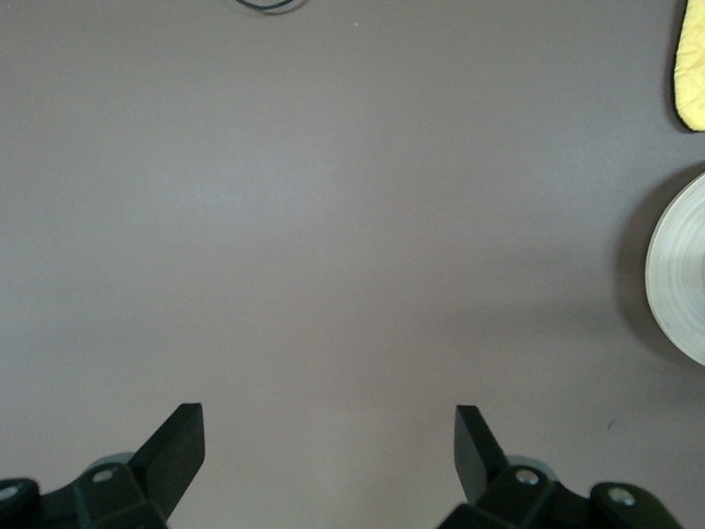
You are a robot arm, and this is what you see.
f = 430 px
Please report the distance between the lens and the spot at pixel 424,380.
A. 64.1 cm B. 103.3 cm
A

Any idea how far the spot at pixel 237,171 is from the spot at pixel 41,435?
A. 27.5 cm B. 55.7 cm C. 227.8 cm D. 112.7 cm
B

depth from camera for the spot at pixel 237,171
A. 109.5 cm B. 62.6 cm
B

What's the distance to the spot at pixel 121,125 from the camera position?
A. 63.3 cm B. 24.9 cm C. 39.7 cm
A

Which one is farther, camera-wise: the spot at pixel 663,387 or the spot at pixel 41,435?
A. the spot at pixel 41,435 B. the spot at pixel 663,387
A

